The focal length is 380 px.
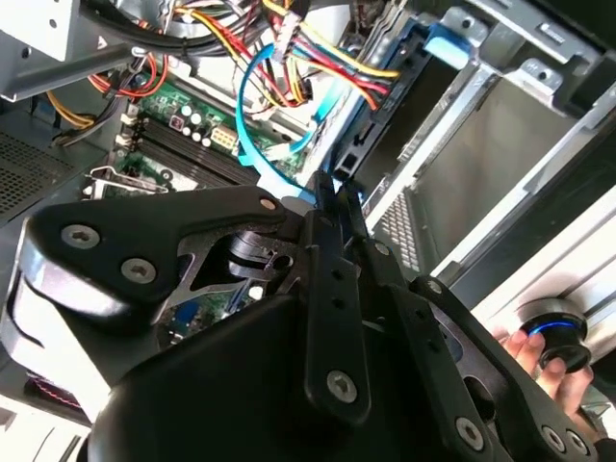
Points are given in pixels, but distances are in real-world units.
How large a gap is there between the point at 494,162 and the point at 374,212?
9.5cm

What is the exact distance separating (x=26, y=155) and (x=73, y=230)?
30.1cm

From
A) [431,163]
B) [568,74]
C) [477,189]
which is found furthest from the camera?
[431,163]

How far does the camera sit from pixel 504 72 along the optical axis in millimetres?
145

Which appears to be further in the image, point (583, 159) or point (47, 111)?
point (47, 111)

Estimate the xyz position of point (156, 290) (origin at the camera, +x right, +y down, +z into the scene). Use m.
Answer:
(-0.028, 0.011, 0.071)

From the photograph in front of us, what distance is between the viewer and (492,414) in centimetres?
9.5

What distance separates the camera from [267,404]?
0.064 meters

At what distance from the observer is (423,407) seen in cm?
7.1

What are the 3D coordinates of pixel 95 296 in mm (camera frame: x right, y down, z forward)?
(-37, 12, 66)

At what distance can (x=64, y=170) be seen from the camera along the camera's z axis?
0.312 m

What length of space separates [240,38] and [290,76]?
0.039 meters

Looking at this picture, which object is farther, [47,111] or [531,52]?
[47,111]

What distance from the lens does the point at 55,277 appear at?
0.066m

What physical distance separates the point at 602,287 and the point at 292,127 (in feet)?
1.143

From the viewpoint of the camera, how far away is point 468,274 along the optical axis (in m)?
0.178

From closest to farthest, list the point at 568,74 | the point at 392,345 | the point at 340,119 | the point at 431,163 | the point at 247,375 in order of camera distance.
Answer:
1. the point at 247,375
2. the point at 392,345
3. the point at 568,74
4. the point at 340,119
5. the point at 431,163

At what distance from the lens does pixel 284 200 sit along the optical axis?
13.1 cm

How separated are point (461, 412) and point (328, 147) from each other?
13.2cm

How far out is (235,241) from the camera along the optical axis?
4.23 inches

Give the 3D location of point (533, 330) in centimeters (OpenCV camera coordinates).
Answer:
(23.3, 10.4, 38.7)

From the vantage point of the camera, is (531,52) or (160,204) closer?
(160,204)

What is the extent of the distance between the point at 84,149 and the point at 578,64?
1.192 ft
